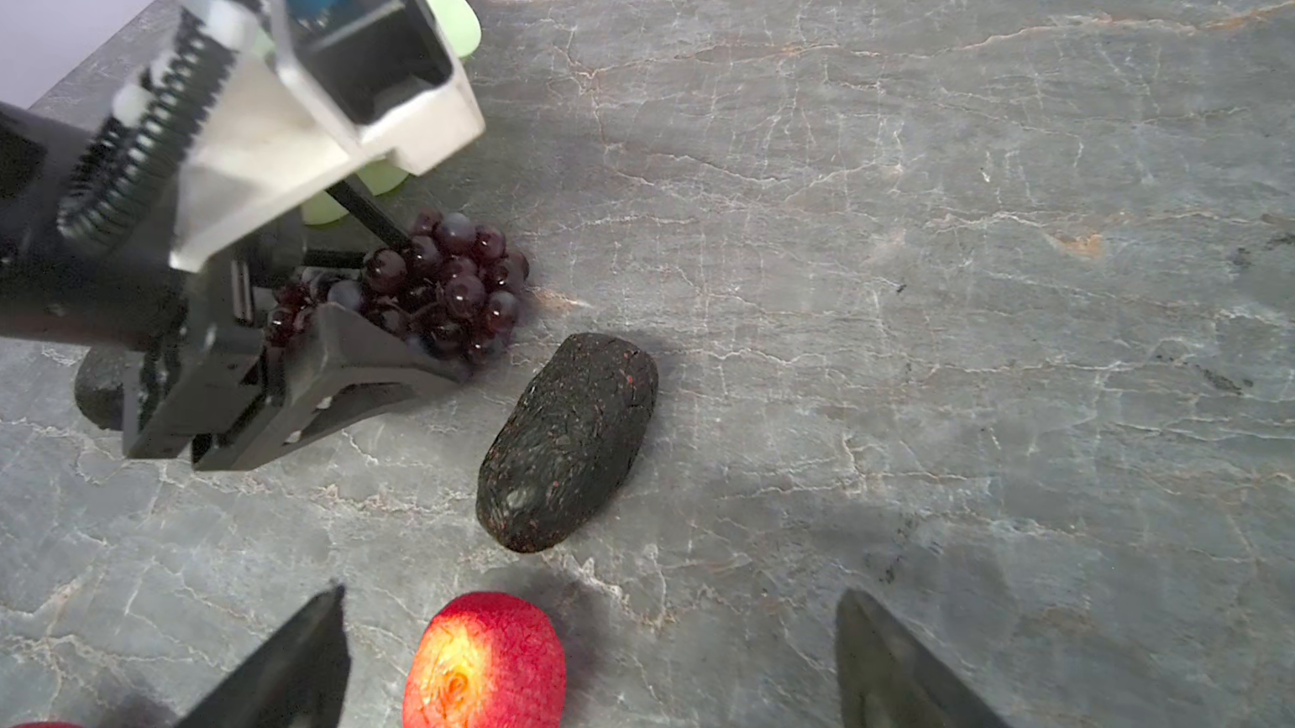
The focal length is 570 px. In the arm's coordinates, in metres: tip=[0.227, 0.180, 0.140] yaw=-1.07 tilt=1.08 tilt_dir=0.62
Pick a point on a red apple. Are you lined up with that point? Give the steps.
Red apple: pixel (484, 693)
Going straight down, the gripper lands at: (662, 668)
Gap right in the image ≈ -0.047 m
Gap up in the image ≈ -0.007 m
Image right, in the arm's axes = (cos(yaw), sin(yaw)) = (cos(-1.07), sin(-1.07)) = (0.480, -0.877)
Image up, in the arm's axes = (-sin(yaw), cos(yaw)) = (0.877, 0.480)
Move = gap right × image right + gap up × image up = -0.047 × (0.480, -0.877) + (-0.007) × (0.877, 0.480) = (-0.029, 0.038) m
New position = tip + move = (0.227, 0.180) + (-0.029, 0.038) = (0.198, 0.218) m
Length of the move = √((-0.029)² + 0.038²) = 0.048 m
Lined up (within 0.02 m)? 0.048 ≥ 0.02, so no
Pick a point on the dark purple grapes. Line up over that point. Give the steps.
Dark purple grapes: pixel (447, 288)
Going straight down, the gripper lands at: (662, 668)
Gap right in the image ≈ -0.078 m
Gap up in the image ≈ 0.133 m
Image right, in the arm's axes = (cos(yaw), sin(yaw)) = (cos(-1.07), sin(-1.07)) = (0.480, -0.877)
Image up, in the arm's axes = (-sin(yaw), cos(yaw)) = (0.877, 0.480)
Move = gap right × image right + gap up × image up = -0.078 × (0.480, -0.877) + 0.133 × (0.877, 0.480) = (0.079, 0.132) m
New position = tip + move = (0.227, 0.180) + (0.079, 0.132) = (0.306, 0.312) m
Length of the move = √(0.079² + 0.132²) = 0.154 m
Lined up before the move (within 0.02 m)? 0.154 ≥ 0.02, so no
